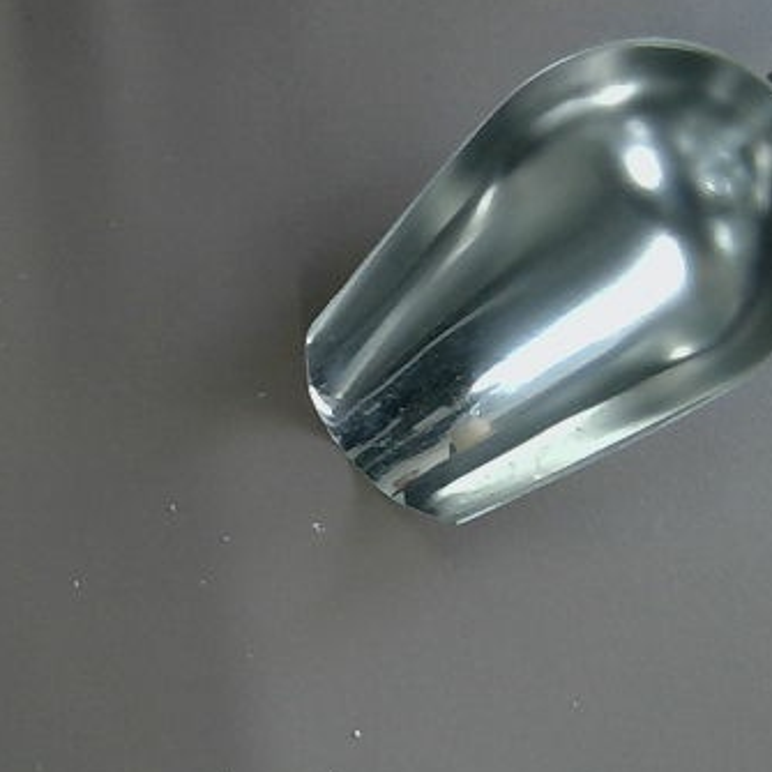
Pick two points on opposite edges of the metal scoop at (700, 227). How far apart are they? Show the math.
Real size ≈ 9.0 cm
Edges: (609, 45), (765, 357)
Size in the image = √((765 − 609)² + (357 − 45)²) = 349 px
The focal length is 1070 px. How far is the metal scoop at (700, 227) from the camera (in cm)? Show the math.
Distance = focal length × real size / size in the image = 1070 × 9.0 / 349 = 27.6 cm
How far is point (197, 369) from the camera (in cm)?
32.4
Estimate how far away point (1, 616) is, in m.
0.326
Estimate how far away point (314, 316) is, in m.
0.323
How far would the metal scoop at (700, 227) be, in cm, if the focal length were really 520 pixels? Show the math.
Distance = focal length × real size / size in the image = 520 × 9.0 / 349 = 13.4 cm
